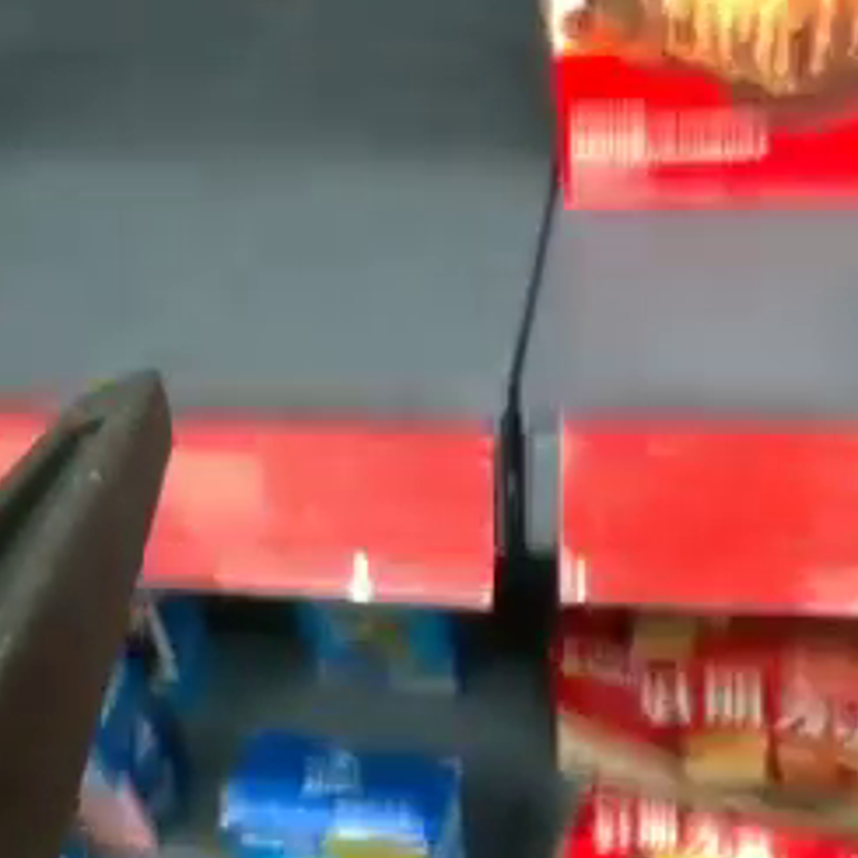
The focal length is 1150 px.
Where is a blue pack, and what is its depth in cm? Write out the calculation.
Position in the image: (383, 646)
Edge pixels: (307, 644), (458, 651)
Size in pixels = sqrt((458 - 307)**2 + (651 - 644)**2) = 151 px
True size ~ 8.9 cm
Distance from the camera = focal length * true size / size in pixels = 1150 * 8.9 / 151 = 67.8 cm
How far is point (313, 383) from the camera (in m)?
0.288
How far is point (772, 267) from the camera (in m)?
0.306
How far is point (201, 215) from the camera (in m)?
0.340
